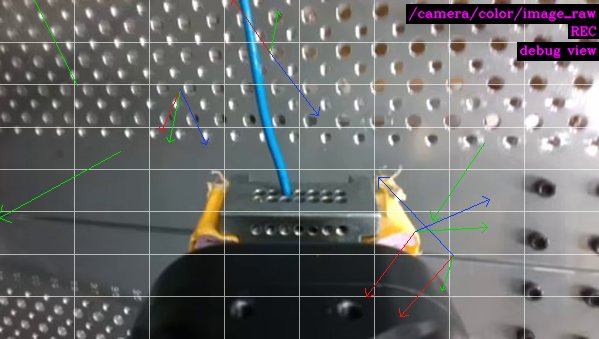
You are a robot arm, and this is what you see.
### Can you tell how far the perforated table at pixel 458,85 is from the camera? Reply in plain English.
Its depth is about 23.3 centimeters.

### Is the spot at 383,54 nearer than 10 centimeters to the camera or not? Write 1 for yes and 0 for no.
0

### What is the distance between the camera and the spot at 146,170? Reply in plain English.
Roughly 30.4 centimeters.

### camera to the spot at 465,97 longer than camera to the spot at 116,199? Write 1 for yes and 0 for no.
0

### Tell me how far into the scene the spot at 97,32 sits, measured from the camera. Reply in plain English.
Close to 28.9 centimeters.

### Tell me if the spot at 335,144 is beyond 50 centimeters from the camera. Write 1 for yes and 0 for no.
0

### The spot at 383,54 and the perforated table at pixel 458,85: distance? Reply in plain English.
Approximately 4.5 centimeters.

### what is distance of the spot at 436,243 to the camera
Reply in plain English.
About 25.6 centimeters.

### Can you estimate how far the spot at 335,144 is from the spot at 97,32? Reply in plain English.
I get 18.0 centimeters.

